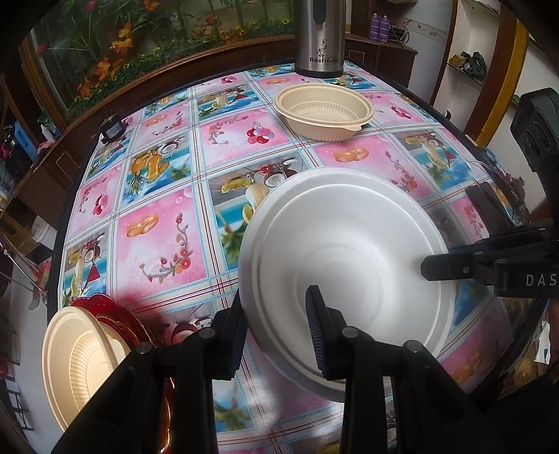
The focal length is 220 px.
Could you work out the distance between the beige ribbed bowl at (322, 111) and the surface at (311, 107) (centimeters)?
2.1

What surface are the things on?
A table with a colourful checked fruit pattern

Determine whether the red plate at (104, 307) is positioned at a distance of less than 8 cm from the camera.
No.

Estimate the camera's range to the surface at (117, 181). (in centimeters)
28.7

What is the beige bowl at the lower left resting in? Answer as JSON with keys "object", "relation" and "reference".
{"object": "beige bowl", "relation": "in", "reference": "red dish"}

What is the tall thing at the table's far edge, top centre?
A silver metal cylindrical container

